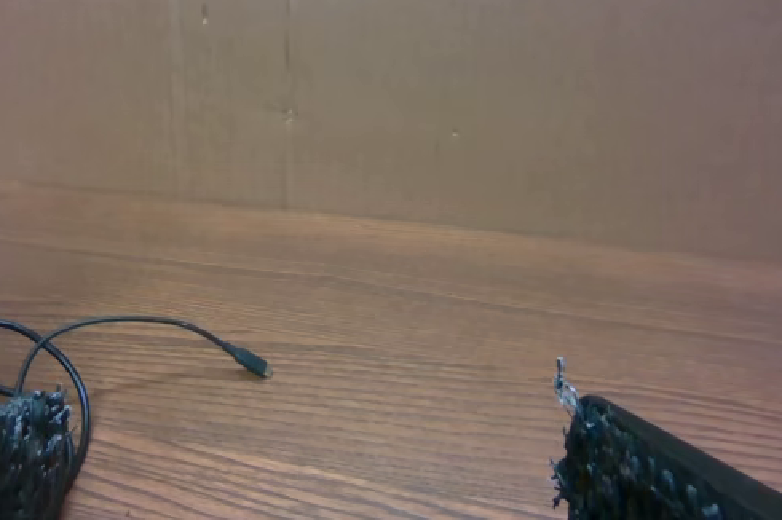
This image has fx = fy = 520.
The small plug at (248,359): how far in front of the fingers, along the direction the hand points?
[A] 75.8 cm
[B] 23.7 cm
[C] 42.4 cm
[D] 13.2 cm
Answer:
B
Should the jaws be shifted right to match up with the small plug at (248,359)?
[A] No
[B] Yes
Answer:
A
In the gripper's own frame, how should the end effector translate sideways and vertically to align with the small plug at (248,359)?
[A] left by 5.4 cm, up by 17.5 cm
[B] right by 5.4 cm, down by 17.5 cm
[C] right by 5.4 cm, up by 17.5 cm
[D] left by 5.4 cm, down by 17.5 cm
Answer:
D
